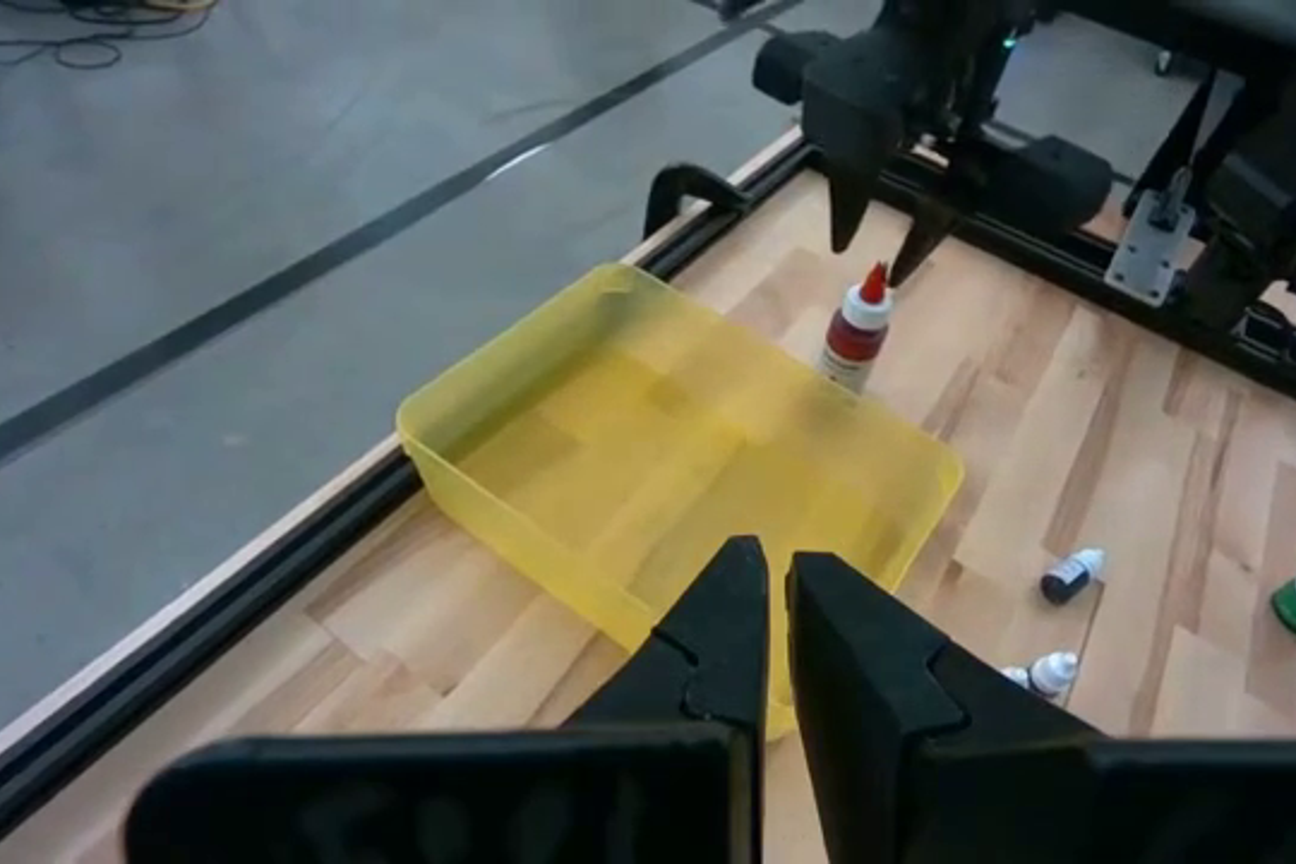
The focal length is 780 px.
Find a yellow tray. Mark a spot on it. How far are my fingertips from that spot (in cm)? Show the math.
Where the fingertips would meet: pixel (786, 575), depth ≈ 11.0 cm
Yellow tray: pixel (625, 435), depth ≈ 48.9 cm
Forward = object depth − fingertip depth = 48.9 − 11.0 = 37.9 cm
Right of the fingertips ≈ -6.6 cm
Down from the fingertips ≈ -2.2 cm
Distance = √(forward² + right² + down²) = √(37.9² + (-6.6)² + (-2.2)²) = 38.5 cm
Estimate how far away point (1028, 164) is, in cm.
35.6
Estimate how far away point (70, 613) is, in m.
1.201
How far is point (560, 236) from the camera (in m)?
1.982
